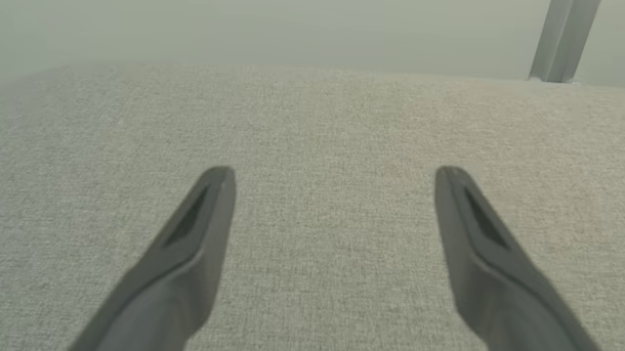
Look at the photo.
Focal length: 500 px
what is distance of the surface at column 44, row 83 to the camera 437 mm
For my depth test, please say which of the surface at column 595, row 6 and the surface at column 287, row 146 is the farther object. the surface at column 595, row 6
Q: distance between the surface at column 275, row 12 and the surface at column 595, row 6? 484 mm
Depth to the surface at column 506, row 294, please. 75 mm
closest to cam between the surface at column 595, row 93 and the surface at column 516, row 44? the surface at column 595, row 93
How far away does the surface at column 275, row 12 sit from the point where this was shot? 745 mm
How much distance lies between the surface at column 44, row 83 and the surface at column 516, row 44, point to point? 658 mm
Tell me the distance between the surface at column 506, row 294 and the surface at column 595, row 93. 454 mm
